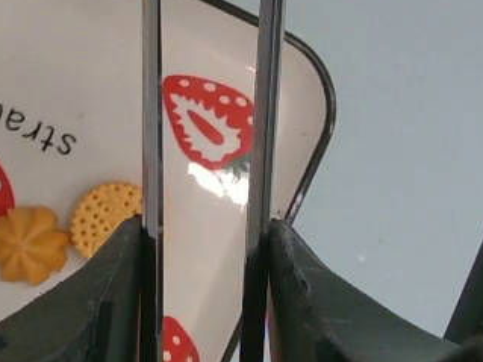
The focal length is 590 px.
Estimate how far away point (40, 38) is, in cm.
31.6
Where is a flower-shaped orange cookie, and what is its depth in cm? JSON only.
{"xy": [24, 244], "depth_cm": 30.3}
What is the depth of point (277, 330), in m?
0.111
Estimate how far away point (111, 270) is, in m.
0.108
